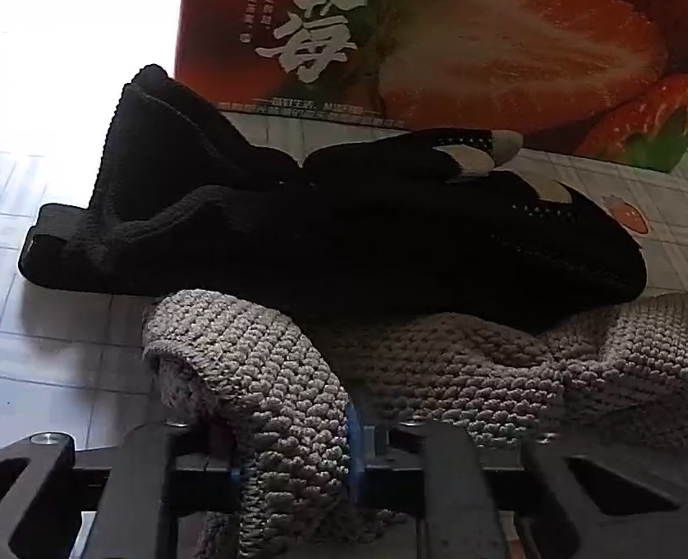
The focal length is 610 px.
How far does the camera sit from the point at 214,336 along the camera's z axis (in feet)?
0.388

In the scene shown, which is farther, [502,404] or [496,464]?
[502,404]

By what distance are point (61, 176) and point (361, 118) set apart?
14.0 cm

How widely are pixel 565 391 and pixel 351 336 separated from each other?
65 mm

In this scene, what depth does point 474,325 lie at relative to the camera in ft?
0.605

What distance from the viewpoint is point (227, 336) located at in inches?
4.68

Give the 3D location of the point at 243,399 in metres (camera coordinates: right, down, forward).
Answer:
(-0.018, 0.022, 0.111)

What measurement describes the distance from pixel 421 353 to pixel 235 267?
0.057m

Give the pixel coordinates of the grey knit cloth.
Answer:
(470, 378)

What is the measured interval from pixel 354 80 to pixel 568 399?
168 millimetres

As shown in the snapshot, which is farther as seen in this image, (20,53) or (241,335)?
(20,53)

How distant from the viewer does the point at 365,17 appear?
24.2 cm

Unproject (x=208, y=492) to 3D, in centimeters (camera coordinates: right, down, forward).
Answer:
(-2.2, 3.6, 9.8)

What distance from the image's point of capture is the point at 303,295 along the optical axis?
0.583 ft

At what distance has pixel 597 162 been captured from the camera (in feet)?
1.088

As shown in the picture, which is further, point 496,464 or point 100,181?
point 100,181

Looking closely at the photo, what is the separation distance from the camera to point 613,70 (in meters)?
0.281

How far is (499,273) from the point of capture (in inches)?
7.75
